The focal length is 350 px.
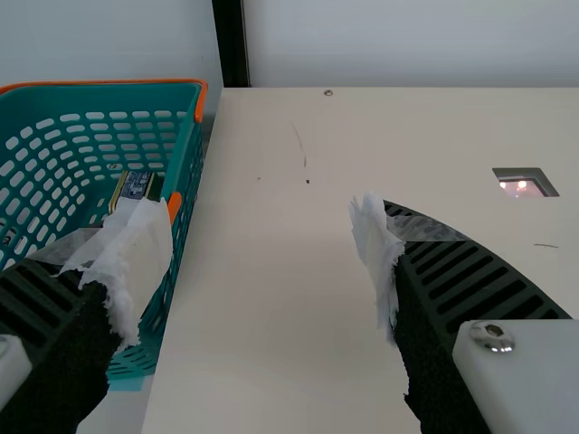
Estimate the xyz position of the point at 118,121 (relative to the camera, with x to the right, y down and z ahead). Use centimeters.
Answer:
(-25.4, -13.4, 52.2)

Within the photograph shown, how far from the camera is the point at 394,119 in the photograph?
1.650 feet

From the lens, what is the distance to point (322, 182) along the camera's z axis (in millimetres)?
421

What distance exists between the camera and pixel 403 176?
1.406ft

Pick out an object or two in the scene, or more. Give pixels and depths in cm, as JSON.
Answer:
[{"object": "teal basket", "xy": [109, 88], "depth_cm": 49.0}]

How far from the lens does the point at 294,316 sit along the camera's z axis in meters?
0.31

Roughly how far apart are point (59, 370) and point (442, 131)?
0.51 m

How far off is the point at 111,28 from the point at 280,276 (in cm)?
48.8

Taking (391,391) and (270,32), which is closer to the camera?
(391,391)

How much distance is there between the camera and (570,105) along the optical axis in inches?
20.79

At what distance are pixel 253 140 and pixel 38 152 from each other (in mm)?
302

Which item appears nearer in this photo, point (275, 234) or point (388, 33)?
point (275, 234)

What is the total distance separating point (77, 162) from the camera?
1.816 feet

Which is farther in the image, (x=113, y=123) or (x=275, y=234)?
(x=113, y=123)

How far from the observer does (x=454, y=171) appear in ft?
1.43

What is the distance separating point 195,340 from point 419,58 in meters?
0.55

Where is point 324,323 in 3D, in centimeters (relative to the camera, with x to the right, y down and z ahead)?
(3.0, 9.8, 30.9)

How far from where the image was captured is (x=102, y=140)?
0.54 metres
